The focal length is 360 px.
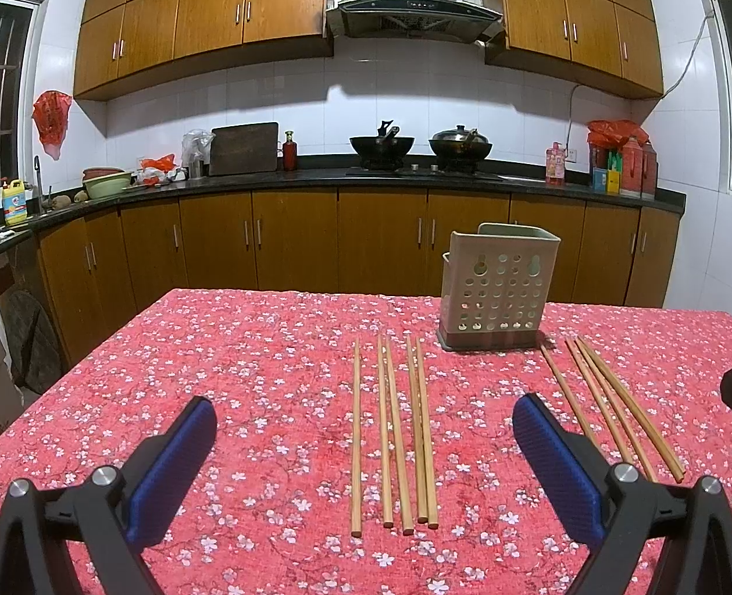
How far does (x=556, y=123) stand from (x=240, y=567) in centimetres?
241.7

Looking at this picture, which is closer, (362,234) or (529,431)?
(529,431)

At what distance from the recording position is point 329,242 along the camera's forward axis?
60.83 inches

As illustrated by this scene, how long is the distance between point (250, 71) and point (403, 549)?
7.496 ft

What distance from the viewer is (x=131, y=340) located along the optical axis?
415 mm

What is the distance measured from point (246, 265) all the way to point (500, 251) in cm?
140.5

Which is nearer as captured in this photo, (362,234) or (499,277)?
(499,277)

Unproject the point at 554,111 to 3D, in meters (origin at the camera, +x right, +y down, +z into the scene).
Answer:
(1.173, -1.160, 1.778)

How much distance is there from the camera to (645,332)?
0.453 m

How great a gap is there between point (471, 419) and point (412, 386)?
0.070 metres

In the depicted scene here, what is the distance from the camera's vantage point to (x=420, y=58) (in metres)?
1.712

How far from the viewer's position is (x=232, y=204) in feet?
4.854

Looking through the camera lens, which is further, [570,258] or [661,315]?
[570,258]

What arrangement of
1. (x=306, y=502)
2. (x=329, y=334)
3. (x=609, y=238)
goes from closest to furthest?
(x=306, y=502)
(x=329, y=334)
(x=609, y=238)

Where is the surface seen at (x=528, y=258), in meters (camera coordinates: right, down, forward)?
(0.185, -0.045, 0.377)

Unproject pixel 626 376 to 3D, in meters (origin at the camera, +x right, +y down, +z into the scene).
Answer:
(0.323, 0.097, 0.350)

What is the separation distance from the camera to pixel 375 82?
177.4 centimetres

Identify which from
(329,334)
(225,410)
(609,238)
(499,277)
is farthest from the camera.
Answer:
(609,238)

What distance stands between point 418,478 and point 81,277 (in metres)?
1.659

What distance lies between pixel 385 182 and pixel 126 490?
1482mm

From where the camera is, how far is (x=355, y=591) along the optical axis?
156 millimetres

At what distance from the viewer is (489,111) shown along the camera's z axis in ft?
5.941

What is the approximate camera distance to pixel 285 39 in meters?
1.388
